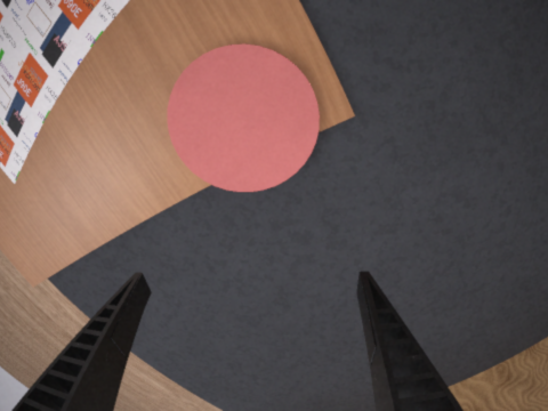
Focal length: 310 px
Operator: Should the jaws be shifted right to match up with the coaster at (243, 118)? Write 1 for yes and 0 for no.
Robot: 0
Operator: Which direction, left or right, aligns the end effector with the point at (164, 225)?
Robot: left
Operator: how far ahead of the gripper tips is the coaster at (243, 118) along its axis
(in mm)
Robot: 106
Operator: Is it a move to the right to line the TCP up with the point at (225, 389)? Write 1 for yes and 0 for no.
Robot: 0
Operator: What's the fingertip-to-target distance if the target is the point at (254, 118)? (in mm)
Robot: 112
